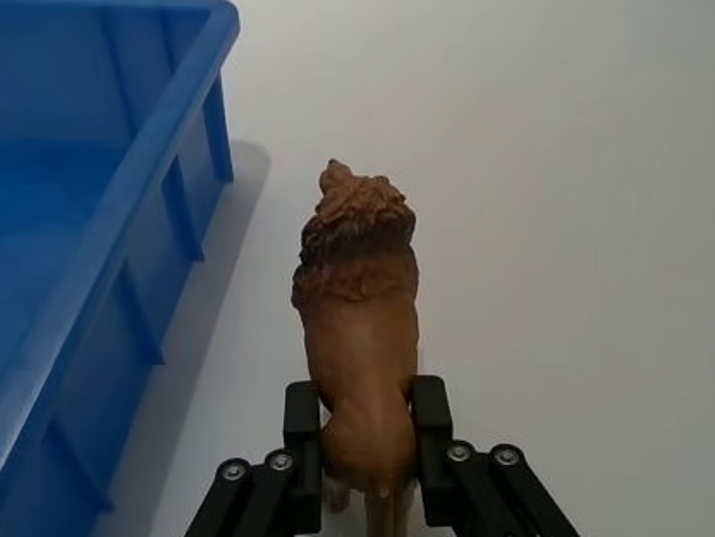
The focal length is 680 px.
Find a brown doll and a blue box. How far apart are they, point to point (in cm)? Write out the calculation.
Brown doll: pixel (354, 286), depth: about 17.0 cm
Blue box: pixel (14, 150), depth: about 29.9 cm
Gap across the image: about 15.7 cm
Depth gap = 29.9 - 17.0 = 12.9 cm
Distance = sqrt(gap across the image^2 + depth gap^2) = sqrt(15.7^2 + 12.9^2) = 20.3 cm
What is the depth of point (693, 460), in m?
0.203
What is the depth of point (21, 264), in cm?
25.2
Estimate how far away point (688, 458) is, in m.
0.204
